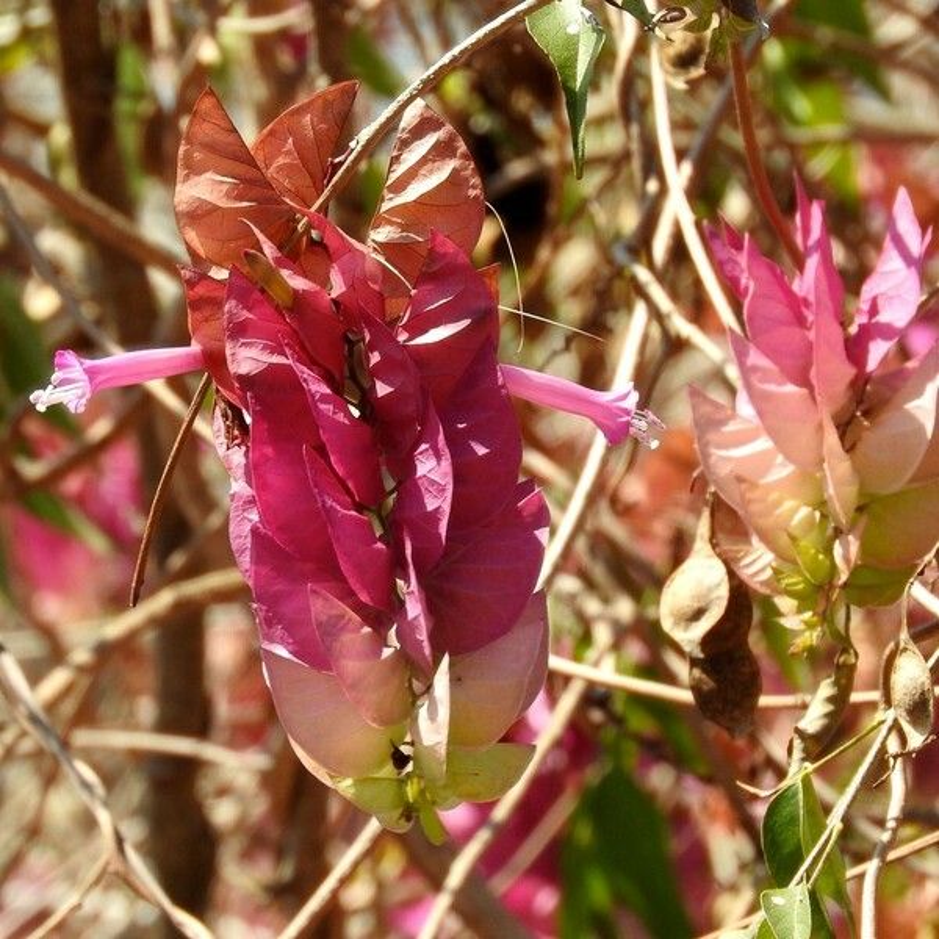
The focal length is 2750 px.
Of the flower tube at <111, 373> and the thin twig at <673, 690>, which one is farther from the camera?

the thin twig

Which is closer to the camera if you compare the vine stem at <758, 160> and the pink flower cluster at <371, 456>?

the pink flower cluster

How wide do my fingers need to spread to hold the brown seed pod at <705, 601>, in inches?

~0.4 in

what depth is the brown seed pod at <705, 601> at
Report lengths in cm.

~34.9 cm

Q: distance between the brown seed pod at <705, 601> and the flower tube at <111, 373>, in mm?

~84 mm

